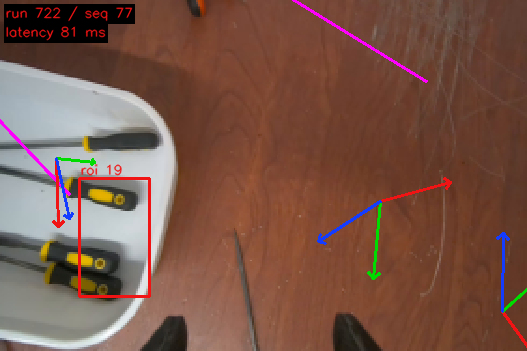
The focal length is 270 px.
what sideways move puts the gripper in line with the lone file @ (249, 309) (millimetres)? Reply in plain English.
To be in line with the lone file @ (249, 309), the fingertips should slide 15 millimetres to the left.
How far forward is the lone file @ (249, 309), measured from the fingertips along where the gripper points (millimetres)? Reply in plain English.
To be level with the lone file @ (249, 309), the gripper must still advance 107 millimetres.
